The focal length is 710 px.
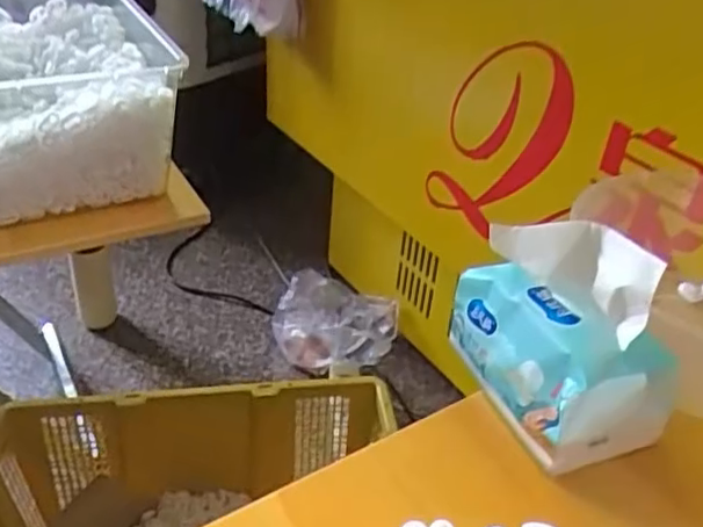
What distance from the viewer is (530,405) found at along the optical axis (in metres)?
0.469

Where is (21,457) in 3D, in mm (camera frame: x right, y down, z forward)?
(-405, 238, 874)

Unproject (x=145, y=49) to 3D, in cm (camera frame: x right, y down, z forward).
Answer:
(-21.3, -22.2, 73.7)

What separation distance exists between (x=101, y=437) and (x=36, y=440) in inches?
3.05

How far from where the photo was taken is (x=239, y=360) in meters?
1.293

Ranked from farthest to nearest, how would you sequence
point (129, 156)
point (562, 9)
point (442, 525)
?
point (562, 9) → point (129, 156) → point (442, 525)

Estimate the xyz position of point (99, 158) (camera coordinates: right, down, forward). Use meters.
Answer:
(-0.237, -0.099, 0.669)

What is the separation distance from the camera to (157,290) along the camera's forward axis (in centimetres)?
143.4

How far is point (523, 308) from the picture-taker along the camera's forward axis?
488 millimetres

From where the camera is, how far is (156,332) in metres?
1.326

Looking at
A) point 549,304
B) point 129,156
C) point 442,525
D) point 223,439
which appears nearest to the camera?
point 442,525

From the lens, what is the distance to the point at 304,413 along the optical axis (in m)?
0.931

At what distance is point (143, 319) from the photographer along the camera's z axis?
4.412 ft

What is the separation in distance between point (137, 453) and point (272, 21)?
77.7 centimetres

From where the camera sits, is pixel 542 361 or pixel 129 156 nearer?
pixel 542 361

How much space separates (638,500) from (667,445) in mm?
54

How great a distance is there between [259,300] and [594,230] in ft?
3.265

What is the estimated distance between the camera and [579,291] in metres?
0.480

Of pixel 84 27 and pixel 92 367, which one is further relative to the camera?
pixel 92 367

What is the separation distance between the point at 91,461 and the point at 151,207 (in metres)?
0.397

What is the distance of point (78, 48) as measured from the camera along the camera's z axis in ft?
2.578

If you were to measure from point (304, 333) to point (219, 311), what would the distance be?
0.219 m

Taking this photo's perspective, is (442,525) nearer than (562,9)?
Yes
